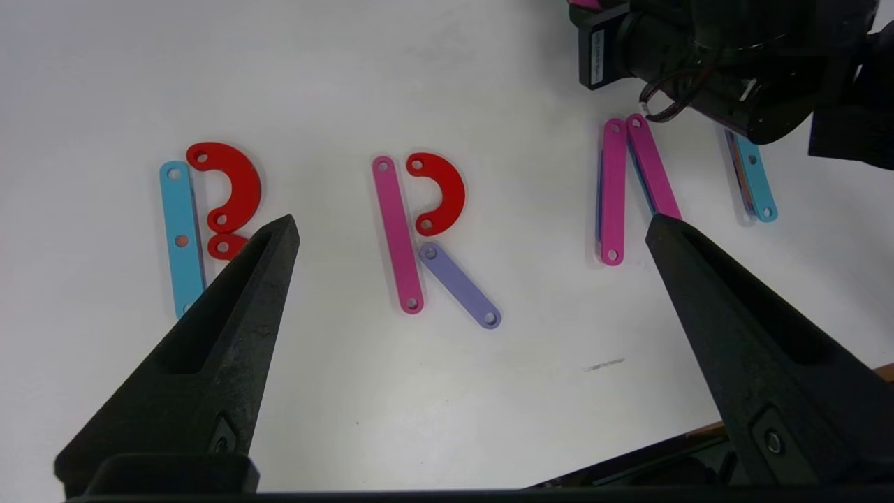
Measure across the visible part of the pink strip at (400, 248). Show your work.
Actual size: about 13.0 cm
Endpoints: (382, 157), (414, 314)
Size in the image = sqrt((414 - 382)^2 + (314 - 157)^2) = 160 px
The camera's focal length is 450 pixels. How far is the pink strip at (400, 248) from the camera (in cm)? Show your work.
Distance = focal length * actual size / size in the image = 450 * 13.0 / 160 = 36.6 cm
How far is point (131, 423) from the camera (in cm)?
6.8
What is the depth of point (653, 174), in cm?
39.8
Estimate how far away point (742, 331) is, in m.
0.085
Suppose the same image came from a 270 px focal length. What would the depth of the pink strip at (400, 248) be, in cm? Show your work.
Distance = focal length * actual size / size in the image = 270 * 13.0 / 160 = 21.9 cm
